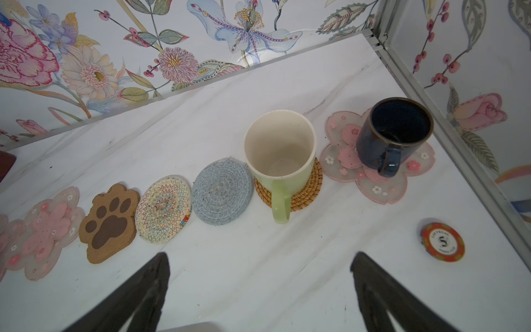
- to get to the navy cup at (397, 128), which way does the gripper go and how far on each axis
Answer in cm. A rough figure will do. Format: JSON Use signs: + is right and up and forward.
- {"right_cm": 19, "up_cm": 1, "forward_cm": 17}
- How far apart are the jaw tips and the poker chip at (443, 242) in cm? A rough figure will do. Format: JSON
- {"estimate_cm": 25}
- Q: how far are the fingertips from the rattan coaster at (301, 199) in cm? A rough figure will do. Format: JSON
- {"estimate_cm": 19}
- remaining fingertip advance to the light green cup at (281, 139) in cm? A rough figure will do. Format: JSON
- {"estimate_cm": 17}
